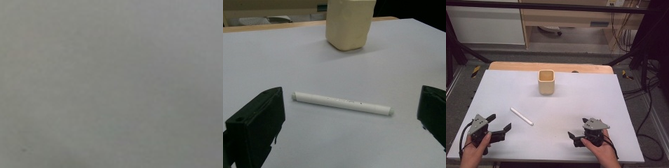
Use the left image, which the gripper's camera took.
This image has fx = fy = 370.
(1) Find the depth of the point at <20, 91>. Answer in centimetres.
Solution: About 17.1 centimetres
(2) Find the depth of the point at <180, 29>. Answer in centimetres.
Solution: About 21.2 centimetres
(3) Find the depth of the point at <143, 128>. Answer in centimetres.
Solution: About 17.1 centimetres
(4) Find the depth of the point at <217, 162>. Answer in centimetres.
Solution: About 16.8 centimetres
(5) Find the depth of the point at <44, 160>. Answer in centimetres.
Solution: About 15.4 centimetres
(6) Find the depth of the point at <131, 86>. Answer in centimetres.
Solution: About 18.4 centimetres
